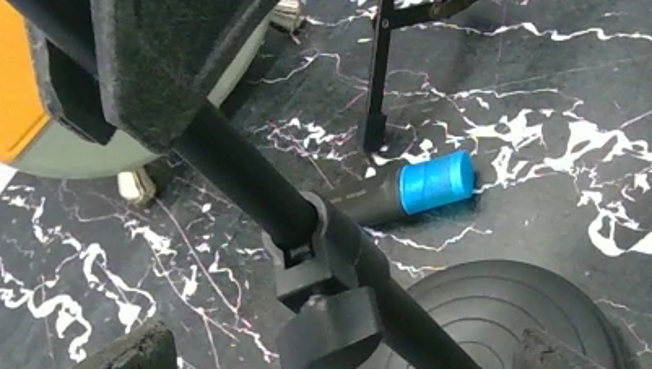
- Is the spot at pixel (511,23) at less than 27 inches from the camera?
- yep
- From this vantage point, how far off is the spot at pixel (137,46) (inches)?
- 4.2 inches
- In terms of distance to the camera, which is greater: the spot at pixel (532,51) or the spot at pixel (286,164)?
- the spot at pixel (286,164)
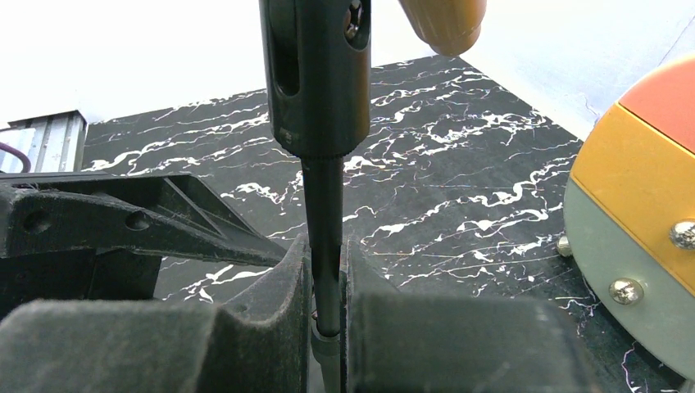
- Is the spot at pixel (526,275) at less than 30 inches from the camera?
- yep
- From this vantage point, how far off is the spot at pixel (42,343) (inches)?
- 1.3 inches
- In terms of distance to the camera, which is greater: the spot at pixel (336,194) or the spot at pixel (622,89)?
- the spot at pixel (622,89)
